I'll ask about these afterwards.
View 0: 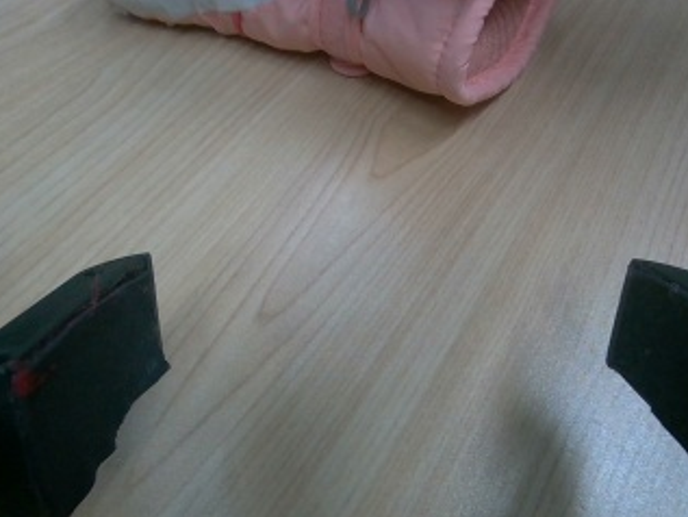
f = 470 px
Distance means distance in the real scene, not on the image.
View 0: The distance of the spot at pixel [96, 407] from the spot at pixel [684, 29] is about 23.1 cm.
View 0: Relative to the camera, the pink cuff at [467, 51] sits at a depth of 13.9 cm.
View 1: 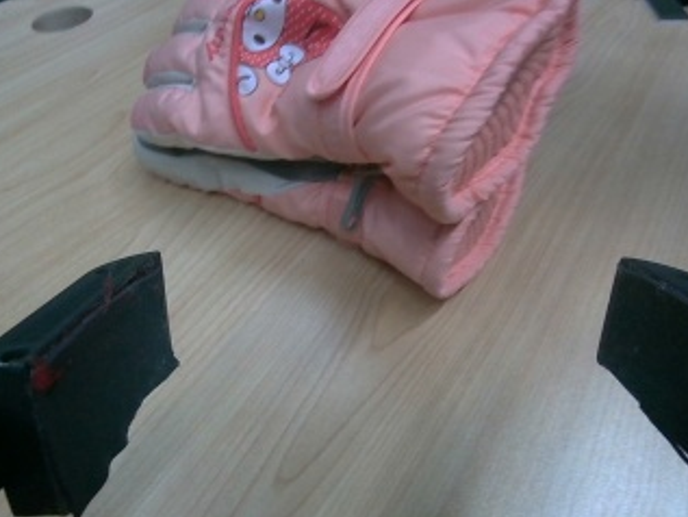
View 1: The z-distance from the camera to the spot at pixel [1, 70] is 33.9 cm.
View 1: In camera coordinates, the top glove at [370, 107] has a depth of 15.3 cm.
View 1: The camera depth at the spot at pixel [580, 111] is 27.4 cm.
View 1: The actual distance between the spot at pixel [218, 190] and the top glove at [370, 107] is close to 11.0 cm.
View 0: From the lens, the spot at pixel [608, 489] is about 9.9 cm away.
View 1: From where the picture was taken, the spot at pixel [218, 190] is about 23.6 cm away.
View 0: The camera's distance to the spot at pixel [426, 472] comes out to 10.3 cm.
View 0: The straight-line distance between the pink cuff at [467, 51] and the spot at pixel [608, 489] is 11.9 cm.
